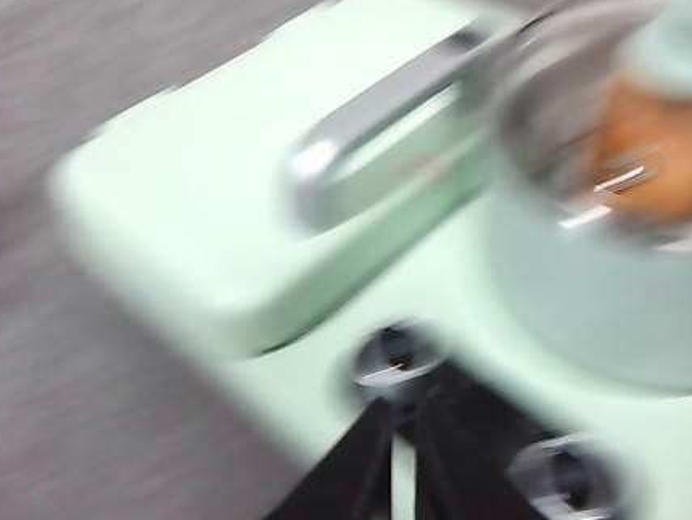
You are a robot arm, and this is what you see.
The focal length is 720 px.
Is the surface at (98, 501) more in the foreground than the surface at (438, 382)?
No.

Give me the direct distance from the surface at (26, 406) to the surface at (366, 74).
10.0 inches.

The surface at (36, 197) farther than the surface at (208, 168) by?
5.8 inches.

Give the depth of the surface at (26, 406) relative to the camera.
15.5 inches.

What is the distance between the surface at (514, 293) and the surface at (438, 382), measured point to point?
2.0 inches.

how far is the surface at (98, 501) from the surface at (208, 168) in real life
6.5 inches.

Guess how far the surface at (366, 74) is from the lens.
16.1 inches.

